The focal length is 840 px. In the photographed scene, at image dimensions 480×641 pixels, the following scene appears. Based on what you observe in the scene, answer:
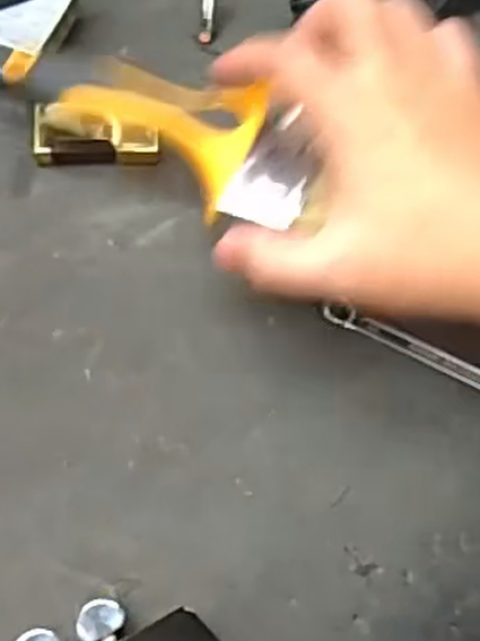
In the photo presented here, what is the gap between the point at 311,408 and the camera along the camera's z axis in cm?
42.5

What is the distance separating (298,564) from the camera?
15.55 inches

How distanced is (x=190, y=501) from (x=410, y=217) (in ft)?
0.532

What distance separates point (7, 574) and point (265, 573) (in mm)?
116

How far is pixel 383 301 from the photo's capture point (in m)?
0.356

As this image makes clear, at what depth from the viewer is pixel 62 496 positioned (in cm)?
38.9

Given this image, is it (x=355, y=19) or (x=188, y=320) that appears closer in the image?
(x=355, y=19)

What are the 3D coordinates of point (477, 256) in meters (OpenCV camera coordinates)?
(0.089, -0.025, 0.341)

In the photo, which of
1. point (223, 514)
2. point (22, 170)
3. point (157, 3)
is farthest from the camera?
point (157, 3)

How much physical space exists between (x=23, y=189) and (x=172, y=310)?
0.108 metres

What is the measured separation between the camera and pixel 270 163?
39.6 cm

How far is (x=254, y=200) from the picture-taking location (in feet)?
1.294

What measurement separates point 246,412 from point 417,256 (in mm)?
120

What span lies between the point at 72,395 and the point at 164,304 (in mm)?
67

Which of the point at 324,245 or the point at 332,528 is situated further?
the point at 332,528

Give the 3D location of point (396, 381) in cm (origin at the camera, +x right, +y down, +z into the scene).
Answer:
(7.6, 3.0, 43.5)

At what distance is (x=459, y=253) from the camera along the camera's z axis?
1.127ft

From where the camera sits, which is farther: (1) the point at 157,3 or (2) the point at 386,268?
(1) the point at 157,3

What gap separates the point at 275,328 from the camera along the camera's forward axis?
436mm

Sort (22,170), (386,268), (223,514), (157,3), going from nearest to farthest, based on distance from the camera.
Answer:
1. (386,268)
2. (223,514)
3. (22,170)
4. (157,3)

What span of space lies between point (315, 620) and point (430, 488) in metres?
0.083

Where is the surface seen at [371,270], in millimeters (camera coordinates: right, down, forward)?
(52, -21, 356)

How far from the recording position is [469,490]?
0.420m
